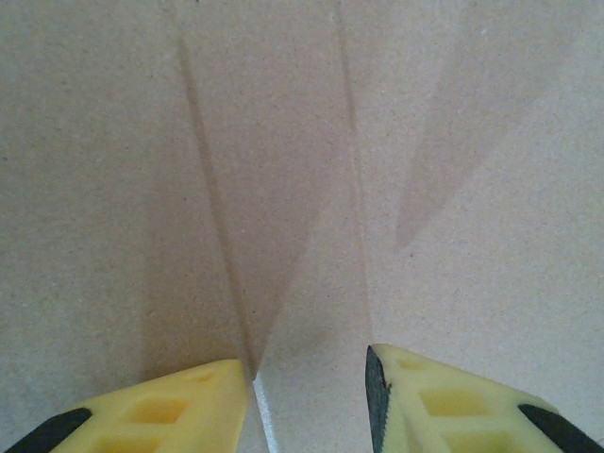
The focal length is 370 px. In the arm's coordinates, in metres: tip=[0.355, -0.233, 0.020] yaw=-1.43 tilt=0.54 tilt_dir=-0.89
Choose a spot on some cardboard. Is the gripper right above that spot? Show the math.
Cardboard: at (283, 142)
Where the gripper would land: (289, 351)
Error right in the picture ≈ 0.000 m
Error up in the picture ≈ 0.056 m
Picture right, in the arm's axes = (cos(yaw), sin(yaw)) = (cos(-1.43), sin(-1.43)) = (0.140, -0.990)
Picture up, in the arm's axes = (-sin(yaw), cos(yaw)) = (0.990, 0.140)
Move = error right * picture right + error up * picture up = 0.000 * (0.140, -0.990) + 0.056 * (0.990, 0.140) = (0.055, 0.008) m
New position = tip + move = (0.355, -0.233) + (0.055, 0.008) = (0.410, -0.225) m
Distance to move = sqrt(0.055^2 + 0.008^2) = 0.056 m
Lined up (within 0.02 m)? 0.056 >= 0.02, so no
